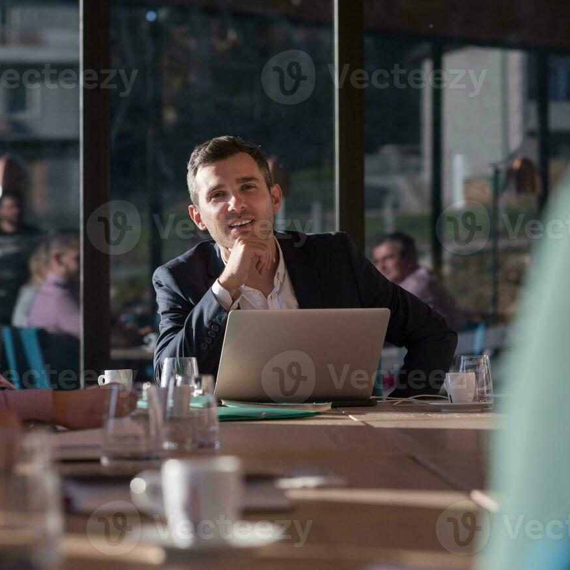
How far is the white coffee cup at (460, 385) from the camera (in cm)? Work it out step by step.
Endpoints: (444, 385), (476, 385)
Actual size: about 8.6 cm
Apparent size = 476 - 444 = 32 px
Focal length: about 1040 px
Depth = focal length * actual size / apparent size = 1040 * 8.6 / 32 = 279.5 cm
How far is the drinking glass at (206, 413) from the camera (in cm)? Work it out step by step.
Endpoints: (201, 375), (208, 451)
Actual size: about 13.3 cm
Apparent size = sqrt((208 - 201)^2 + (451 - 375)^2) = 76 px
Depth = focal length * actual size / apparent size = 1040 * 13.3 / 76 = 182.0 cm
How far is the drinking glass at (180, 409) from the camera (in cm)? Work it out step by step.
Endpoints: (177, 375), (178, 451)
Actual size: about 13.1 cm
Apparent size = sqrt((178 - 177)^2 + (451 - 375)^2) = 76 px
Depth = focal length * actual size / apparent size = 1040 * 13.1 / 76 = 179.3 cm
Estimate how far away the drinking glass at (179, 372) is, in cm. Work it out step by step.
Endpoints: (160, 374), (198, 374)
Actual size: about 8.5 cm
Apparent size = 198 - 160 = 38 px
Depth = focal length * actual size / apparent size = 1040 * 8.5 / 38 = 232.6 cm
